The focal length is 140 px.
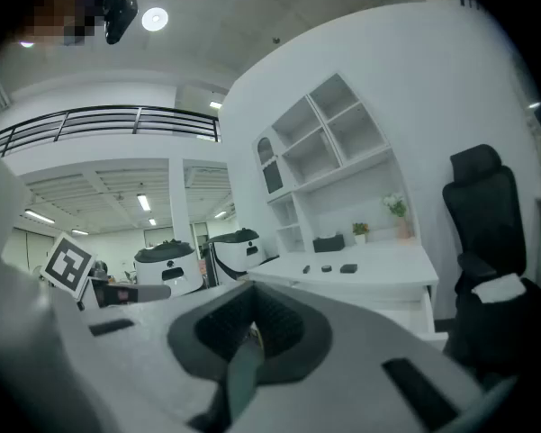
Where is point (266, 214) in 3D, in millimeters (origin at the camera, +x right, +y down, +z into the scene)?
(-43, -21, 1608)

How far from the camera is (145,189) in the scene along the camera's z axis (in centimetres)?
225.9

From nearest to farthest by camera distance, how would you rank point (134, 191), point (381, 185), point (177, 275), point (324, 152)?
point (381, 185) → point (177, 275) → point (324, 152) → point (134, 191)

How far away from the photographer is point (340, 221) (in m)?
1.01

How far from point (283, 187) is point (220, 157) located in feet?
5.46

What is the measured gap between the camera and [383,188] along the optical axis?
77.4 cm

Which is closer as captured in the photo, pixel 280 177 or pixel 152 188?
pixel 280 177

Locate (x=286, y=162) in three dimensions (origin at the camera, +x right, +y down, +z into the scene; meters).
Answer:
(0.137, -0.444, 1.074)

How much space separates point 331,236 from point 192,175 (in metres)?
2.59

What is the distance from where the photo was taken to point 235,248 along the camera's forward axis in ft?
4.21

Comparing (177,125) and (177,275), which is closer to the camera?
(177,275)

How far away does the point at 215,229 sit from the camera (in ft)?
16.44

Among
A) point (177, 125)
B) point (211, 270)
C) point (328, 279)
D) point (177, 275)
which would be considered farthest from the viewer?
point (177, 125)

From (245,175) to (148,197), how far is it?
2.78 meters

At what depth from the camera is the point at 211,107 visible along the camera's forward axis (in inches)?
135.29

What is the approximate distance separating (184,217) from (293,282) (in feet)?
5.34

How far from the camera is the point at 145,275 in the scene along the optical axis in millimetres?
731

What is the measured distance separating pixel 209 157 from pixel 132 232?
5267 mm

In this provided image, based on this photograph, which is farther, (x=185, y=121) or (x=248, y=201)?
(x=185, y=121)

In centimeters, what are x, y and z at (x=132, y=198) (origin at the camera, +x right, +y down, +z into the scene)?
(-333.7, -44.8, 235.3)

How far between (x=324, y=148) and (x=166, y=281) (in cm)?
163.2

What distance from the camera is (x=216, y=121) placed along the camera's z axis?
2465 millimetres

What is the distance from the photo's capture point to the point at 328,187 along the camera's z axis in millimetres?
1054
